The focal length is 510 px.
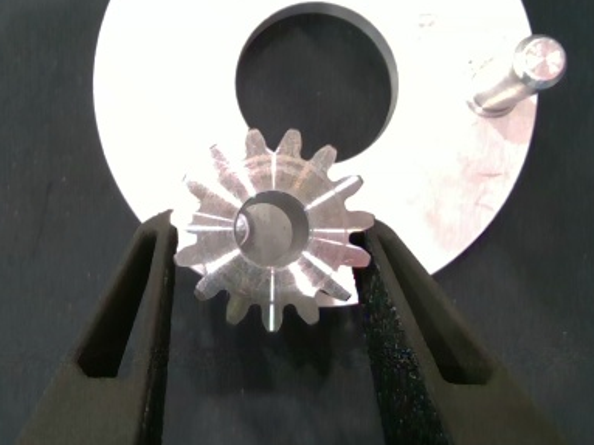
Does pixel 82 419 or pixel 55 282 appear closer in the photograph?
pixel 82 419

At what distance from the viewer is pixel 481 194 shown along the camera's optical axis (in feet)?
0.558

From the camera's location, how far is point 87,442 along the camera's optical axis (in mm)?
63

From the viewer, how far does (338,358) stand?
166 millimetres

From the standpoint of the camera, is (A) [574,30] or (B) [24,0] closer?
(B) [24,0]

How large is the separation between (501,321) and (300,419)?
2.91 inches

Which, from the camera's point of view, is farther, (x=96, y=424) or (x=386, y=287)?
(x=386, y=287)

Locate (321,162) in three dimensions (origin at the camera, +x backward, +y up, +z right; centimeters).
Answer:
(-11.0, 1.3, 0.5)

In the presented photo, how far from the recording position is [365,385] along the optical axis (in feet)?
0.549

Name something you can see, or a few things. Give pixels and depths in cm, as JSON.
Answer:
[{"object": "silvery planetary gear", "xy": [270, 233], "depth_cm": 10.5}]

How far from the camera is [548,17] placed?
7.15 inches

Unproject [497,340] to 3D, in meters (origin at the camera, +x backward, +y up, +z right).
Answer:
(-0.176, -0.039, 0.065)

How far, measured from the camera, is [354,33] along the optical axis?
17.0 cm

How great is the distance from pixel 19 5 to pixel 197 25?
0.058 meters

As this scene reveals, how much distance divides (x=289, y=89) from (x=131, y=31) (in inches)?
2.06

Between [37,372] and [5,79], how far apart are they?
0.310 ft

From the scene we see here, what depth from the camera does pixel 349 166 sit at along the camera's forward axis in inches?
6.34

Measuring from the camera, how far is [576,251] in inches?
7.13
